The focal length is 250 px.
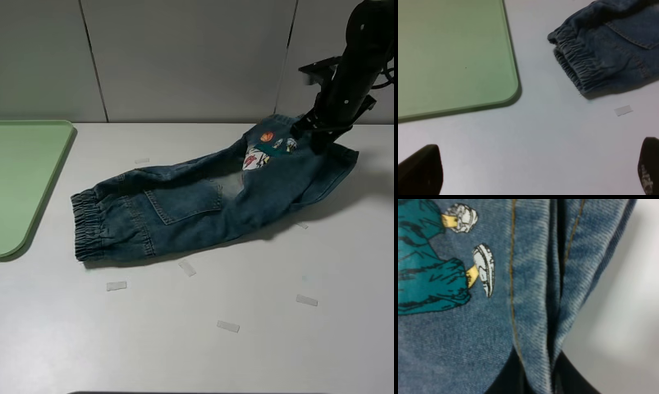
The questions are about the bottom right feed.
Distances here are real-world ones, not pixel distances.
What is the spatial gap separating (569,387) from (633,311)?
0.422 ft

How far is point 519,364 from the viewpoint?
95mm

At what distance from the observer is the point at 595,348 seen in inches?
7.79

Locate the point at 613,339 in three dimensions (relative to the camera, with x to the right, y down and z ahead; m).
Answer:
(0.066, 0.033, 0.197)

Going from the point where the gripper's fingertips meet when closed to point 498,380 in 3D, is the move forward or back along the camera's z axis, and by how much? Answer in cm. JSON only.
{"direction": "back", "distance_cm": 3.4}

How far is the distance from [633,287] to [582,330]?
0.163 ft

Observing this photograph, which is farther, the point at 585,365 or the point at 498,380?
the point at 585,365

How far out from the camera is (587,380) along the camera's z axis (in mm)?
84

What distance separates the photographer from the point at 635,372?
0.206 meters

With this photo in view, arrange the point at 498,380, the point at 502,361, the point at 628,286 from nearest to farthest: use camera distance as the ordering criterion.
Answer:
the point at 498,380
the point at 502,361
the point at 628,286

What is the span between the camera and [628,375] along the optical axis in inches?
8.11

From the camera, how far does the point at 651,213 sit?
17.5 cm

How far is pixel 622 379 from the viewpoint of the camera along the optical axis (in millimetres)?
206

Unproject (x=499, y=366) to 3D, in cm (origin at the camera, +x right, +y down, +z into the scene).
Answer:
(-2.0, 4.6, 16.4)

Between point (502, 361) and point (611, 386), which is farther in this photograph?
point (611, 386)

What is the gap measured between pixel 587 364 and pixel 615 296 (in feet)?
0.191

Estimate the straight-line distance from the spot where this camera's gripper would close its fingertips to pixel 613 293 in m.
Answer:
0.097

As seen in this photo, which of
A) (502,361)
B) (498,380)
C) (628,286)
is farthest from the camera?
(628,286)

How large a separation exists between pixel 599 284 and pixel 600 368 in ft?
0.229

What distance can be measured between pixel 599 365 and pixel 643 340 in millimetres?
39

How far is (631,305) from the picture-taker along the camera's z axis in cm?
19.2

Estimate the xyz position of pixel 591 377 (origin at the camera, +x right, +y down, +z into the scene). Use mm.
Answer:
(50, 65, 204)

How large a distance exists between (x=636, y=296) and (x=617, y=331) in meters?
0.031

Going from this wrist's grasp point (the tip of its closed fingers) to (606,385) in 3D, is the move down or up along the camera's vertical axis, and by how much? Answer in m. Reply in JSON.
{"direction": "down", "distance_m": 0.043}

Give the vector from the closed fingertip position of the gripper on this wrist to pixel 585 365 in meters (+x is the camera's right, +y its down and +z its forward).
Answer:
(0.043, 0.025, 0.081)

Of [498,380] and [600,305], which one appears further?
[600,305]

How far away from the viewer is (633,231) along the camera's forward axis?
0.583 feet
